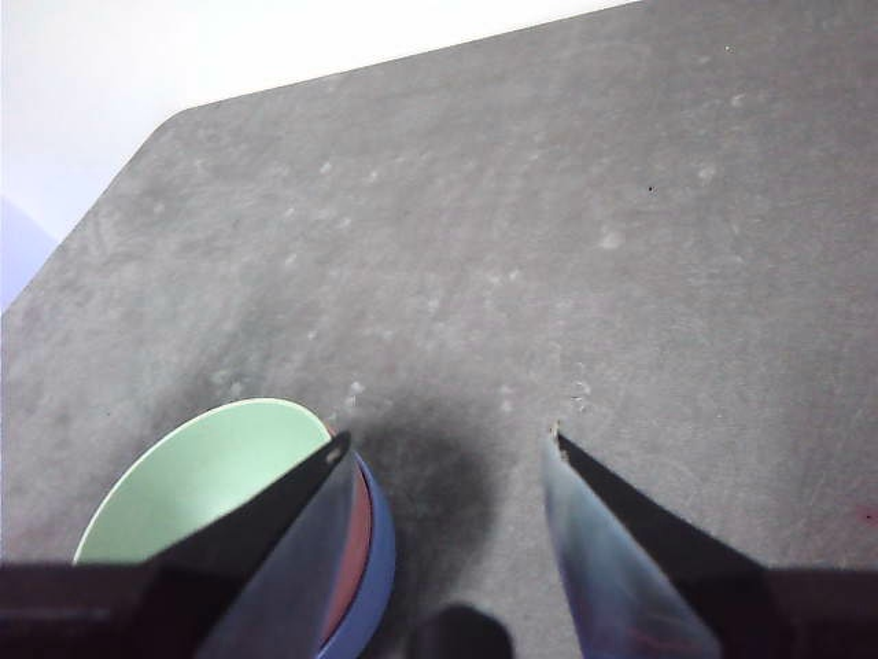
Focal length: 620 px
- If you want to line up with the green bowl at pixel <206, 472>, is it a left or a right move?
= left
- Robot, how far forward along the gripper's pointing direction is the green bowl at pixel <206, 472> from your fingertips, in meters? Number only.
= 0.21
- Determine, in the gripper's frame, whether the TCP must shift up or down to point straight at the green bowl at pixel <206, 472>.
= down
